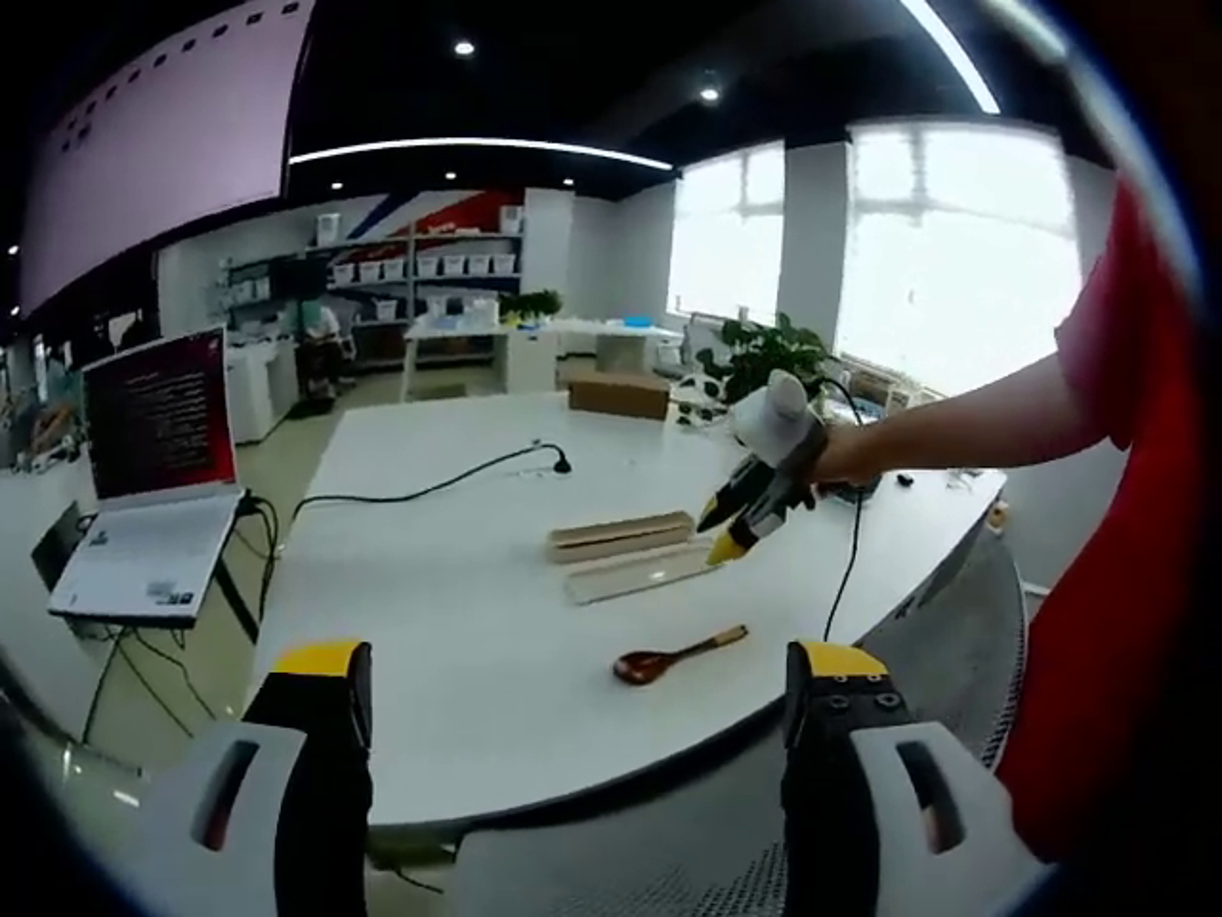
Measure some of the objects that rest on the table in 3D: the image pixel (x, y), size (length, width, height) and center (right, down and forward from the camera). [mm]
brown wooden spoon: [644, 667]; [177, 35, 17]; [85, 217, 418] mm

